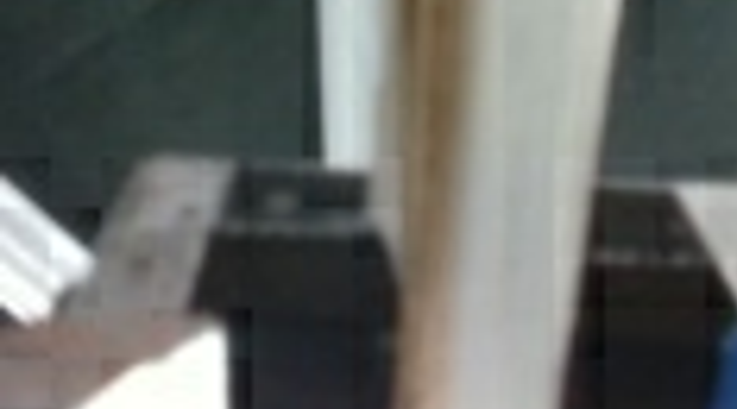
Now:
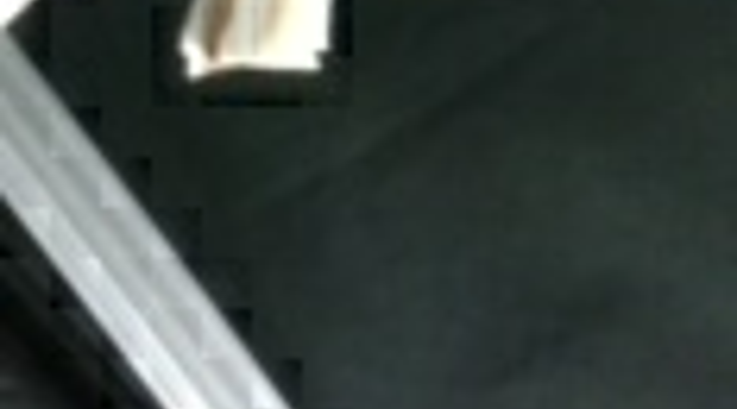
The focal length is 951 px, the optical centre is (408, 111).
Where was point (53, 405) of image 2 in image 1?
out of view
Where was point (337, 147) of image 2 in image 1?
[123, 14]
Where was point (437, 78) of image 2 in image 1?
out of view
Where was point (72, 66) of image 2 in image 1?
out of view
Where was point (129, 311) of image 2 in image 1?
out of view
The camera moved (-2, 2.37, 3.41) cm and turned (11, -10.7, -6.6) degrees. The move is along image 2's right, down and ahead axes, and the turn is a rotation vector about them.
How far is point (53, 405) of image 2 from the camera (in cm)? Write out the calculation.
Match in image 1: out of view, so can't triangulate
Depth ≈ 67.7 cm
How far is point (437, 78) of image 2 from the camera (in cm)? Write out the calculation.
Match in image 1: out of view, so can't triangulate
Depth ≈ 64.6 cm
